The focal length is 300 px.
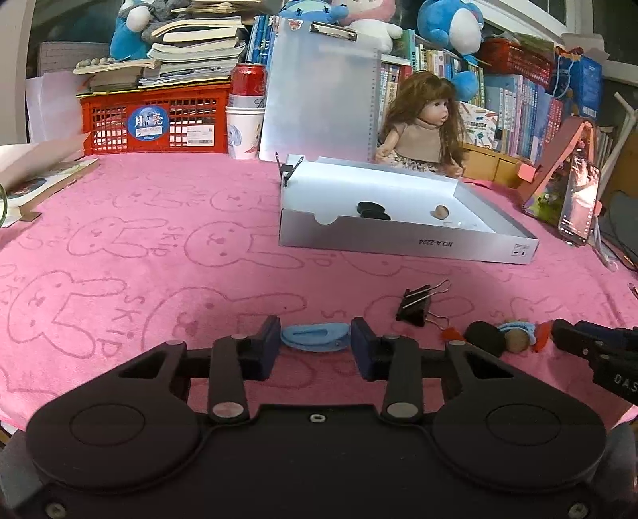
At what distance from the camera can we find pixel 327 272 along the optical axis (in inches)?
9.42

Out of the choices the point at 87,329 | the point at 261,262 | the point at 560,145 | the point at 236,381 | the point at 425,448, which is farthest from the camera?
the point at 560,145

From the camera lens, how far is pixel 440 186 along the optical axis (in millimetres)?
480

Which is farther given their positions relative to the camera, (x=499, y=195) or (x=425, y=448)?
(x=499, y=195)

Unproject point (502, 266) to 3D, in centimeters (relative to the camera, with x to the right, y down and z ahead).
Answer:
(20.9, 1.6, 29.0)

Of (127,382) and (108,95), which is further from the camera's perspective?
(108,95)

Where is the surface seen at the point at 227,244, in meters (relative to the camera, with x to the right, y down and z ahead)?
(-0.079, -0.006, 0.256)

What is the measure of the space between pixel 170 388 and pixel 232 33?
0.60 m

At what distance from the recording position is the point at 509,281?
26.6cm

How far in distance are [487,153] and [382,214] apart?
484 millimetres

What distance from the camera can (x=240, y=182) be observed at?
40.1cm

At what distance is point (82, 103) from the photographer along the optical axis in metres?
0.46

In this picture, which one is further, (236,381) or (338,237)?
(338,237)

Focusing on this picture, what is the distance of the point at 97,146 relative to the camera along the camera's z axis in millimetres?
523

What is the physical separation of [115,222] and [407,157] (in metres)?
0.52

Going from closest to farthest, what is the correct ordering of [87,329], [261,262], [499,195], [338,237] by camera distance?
[87,329] → [261,262] → [338,237] → [499,195]

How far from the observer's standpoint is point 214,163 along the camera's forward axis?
1.603 ft

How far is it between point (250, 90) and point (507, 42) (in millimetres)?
672

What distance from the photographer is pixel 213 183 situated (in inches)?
15.36

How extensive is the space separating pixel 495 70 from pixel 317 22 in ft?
1.64

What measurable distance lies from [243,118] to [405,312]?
445 millimetres

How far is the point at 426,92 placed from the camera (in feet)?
1.53

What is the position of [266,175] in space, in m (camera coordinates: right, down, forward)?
(-0.077, -0.117, 0.444)
